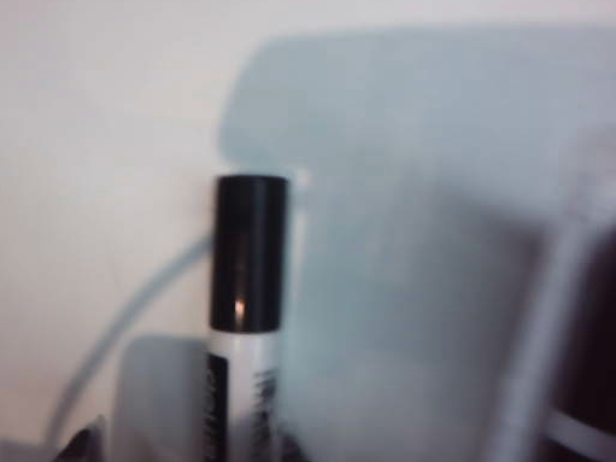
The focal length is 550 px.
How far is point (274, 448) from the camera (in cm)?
11.6
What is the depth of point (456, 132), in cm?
11.2
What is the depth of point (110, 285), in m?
0.13
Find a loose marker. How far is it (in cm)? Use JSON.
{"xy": [246, 297], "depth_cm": 10.9}
